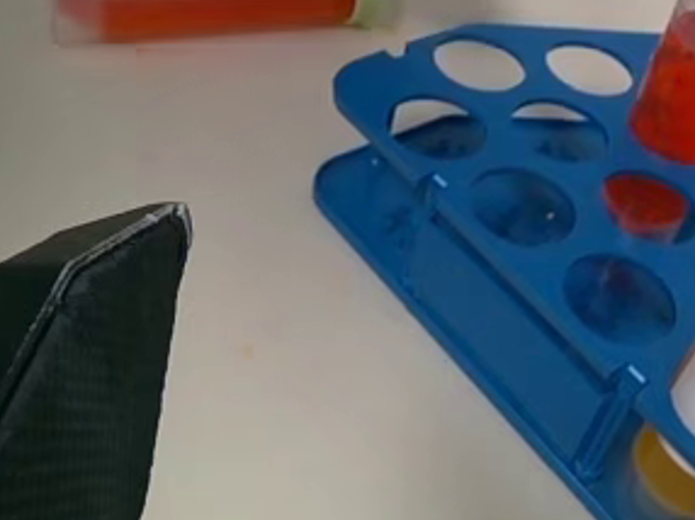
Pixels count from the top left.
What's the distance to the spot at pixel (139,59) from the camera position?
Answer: That's 327 millimetres.
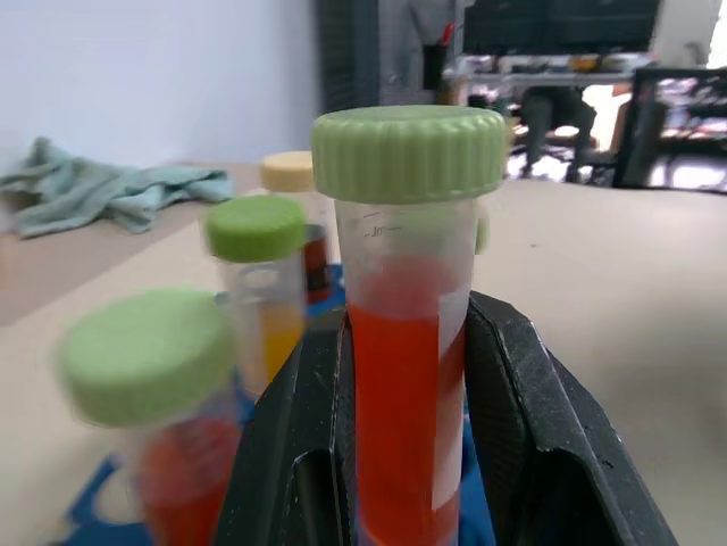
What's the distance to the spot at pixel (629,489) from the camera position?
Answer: That's 55 millimetres.
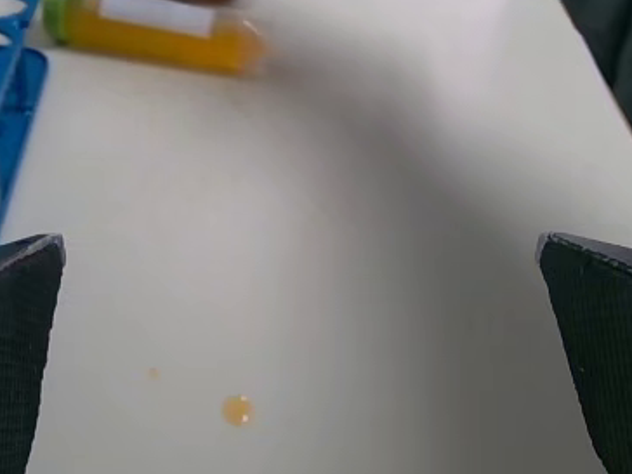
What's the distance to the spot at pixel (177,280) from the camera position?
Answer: That's 236 millimetres.
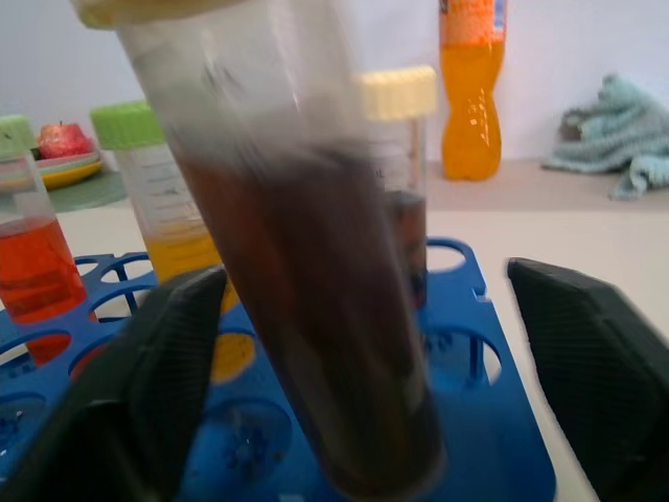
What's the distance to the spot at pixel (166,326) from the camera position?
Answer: That's 66 millimetres.
